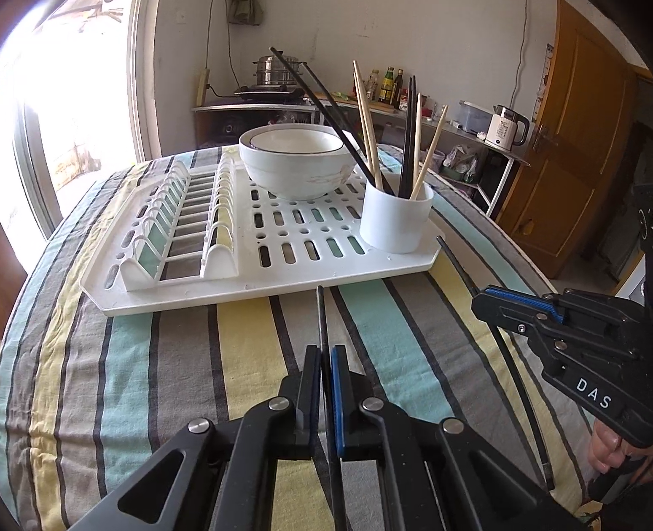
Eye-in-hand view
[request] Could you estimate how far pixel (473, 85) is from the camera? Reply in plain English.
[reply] Pixel (473, 85) sits about 44.5 inches away.
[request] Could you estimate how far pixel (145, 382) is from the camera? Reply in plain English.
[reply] Pixel (145, 382) sits about 5.4 inches away.
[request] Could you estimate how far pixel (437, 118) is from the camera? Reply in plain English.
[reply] Pixel (437, 118) sits about 49.3 inches away.
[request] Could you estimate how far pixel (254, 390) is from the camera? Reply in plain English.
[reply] Pixel (254, 390) sits about 5.9 inches away.
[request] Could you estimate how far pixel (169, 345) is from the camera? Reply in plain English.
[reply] Pixel (169, 345) sits about 6.4 inches away.
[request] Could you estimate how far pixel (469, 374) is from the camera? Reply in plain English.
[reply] Pixel (469, 374) sits about 6.8 inches away.
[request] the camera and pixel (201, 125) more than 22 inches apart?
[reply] Yes
